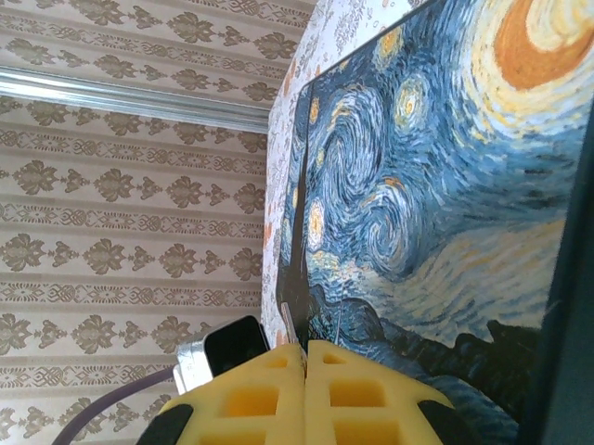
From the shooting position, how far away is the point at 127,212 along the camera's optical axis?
71.0cm

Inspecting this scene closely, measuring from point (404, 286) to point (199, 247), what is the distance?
0.666 m

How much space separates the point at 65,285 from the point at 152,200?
218 millimetres

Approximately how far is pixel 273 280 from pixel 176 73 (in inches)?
17.07

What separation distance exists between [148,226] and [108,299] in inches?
6.07

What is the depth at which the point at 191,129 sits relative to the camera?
780 millimetres

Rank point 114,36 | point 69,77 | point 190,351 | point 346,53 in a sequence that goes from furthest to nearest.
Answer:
point 69,77, point 114,36, point 346,53, point 190,351

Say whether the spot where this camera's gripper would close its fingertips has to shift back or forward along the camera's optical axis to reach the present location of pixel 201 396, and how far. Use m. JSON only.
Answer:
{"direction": "back", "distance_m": 0.027}

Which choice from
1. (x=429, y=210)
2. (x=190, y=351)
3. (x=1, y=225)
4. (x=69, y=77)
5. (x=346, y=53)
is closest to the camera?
(x=429, y=210)

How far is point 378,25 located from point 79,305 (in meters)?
0.669

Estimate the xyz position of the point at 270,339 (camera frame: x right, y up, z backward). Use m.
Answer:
(-0.045, -0.182, -0.560)

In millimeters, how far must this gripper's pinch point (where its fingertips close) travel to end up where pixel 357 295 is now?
50

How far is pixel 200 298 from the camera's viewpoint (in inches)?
28.14

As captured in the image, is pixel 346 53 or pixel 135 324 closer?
pixel 346 53

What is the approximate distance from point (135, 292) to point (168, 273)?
0.067 metres

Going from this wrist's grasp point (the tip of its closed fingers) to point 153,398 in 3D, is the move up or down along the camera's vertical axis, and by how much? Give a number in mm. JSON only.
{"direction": "down", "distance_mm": 286}

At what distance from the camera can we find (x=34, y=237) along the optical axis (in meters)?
0.656

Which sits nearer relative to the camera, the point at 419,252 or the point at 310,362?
the point at 310,362

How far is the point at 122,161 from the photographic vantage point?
726mm

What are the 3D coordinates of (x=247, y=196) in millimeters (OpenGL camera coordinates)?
(-113, 56, -784)

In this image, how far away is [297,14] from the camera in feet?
1.764

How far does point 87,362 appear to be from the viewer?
0.640 m

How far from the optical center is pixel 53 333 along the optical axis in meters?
0.634

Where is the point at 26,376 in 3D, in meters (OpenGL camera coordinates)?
(-0.466, -0.264, -0.611)

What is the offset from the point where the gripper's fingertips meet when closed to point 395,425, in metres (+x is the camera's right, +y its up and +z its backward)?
(0.014, 0.003, 0.035)

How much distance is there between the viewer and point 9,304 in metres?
0.624

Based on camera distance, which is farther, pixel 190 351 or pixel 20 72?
pixel 20 72
